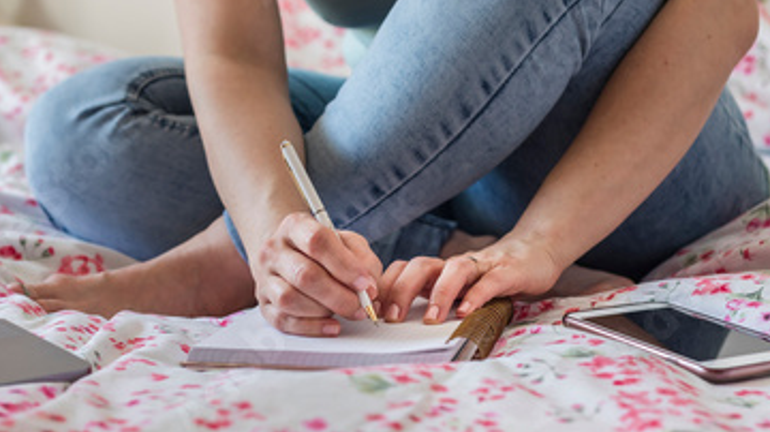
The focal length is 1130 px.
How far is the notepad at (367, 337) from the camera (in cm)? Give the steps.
Endpoints: (189, 349), (504, 330)
Real span ≈ 20.5 cm
Span in the image = √((504 - 189)² + (349 - 330)²) = 316 px
Distance = focal length × real span / span in the image = 1130 × 20.5 / 316 = 73.3 cm
